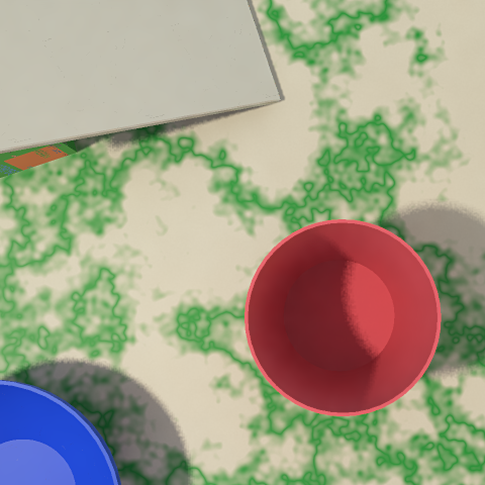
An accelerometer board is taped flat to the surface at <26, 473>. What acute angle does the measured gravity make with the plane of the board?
90 deg
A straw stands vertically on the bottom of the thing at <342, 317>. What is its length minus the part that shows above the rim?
65 mm
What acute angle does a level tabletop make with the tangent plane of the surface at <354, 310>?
0 deg
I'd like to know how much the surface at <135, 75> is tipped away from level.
32 deg
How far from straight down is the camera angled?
6 deg
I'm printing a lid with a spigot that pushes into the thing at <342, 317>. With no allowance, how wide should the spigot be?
61 mm
